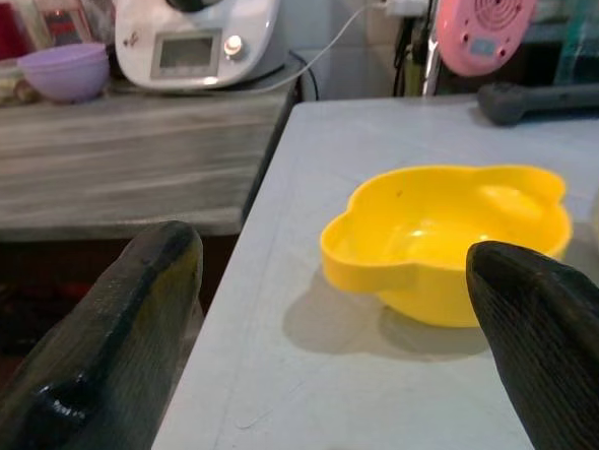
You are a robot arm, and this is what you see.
Seen from the camera, pixel (559, 430) lies at a depth of 6.6 cm.
The range from the camera to the yellow bowl @ (448, 239) is 26.3 cm.
The distance between the lens and pixel (72, 317) is 6.4 cm.
In this image, the depth of pixel (195, 349) is roughly 21.6 cm.
Measured from the camera, pixel (135, 302) is 6.6 cm away.
Looking through the camera, pixel (238, 194) is about 36.7 cm away.
The camera sees pixel (164, 384) at a depth of 7.7 cm.
